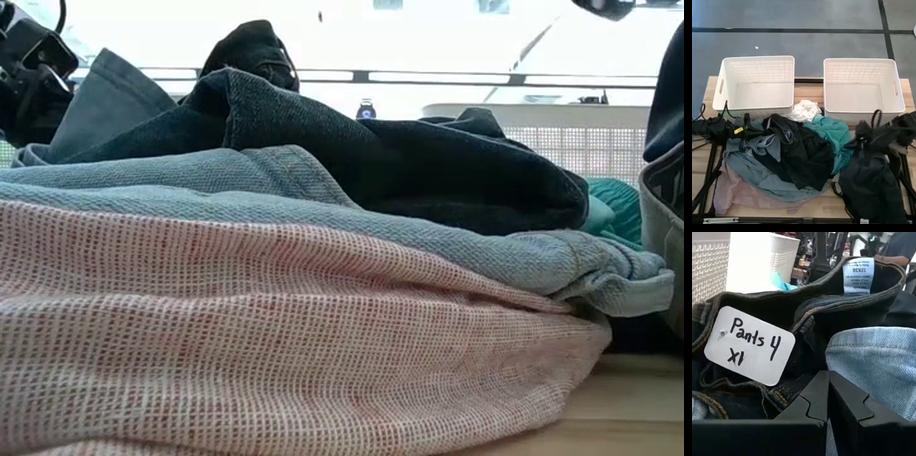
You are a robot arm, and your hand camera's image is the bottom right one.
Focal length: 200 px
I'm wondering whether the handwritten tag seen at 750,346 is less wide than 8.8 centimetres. yes
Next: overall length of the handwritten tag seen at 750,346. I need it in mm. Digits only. 51
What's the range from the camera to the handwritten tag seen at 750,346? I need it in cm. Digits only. 12.6
